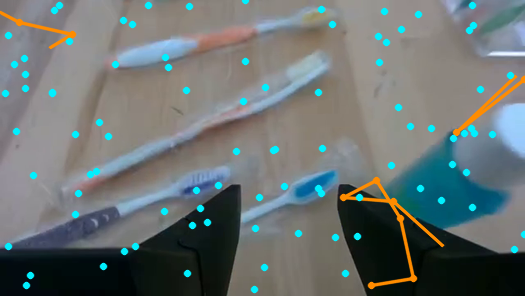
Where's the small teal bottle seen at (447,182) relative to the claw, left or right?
Right
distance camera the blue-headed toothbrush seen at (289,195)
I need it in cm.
~15.6cm
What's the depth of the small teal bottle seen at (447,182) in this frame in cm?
~10.2cm
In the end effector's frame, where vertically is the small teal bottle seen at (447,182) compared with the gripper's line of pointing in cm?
Up by 0.8cm
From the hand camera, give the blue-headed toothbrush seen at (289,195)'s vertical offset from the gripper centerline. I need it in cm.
Down by 2.4cm
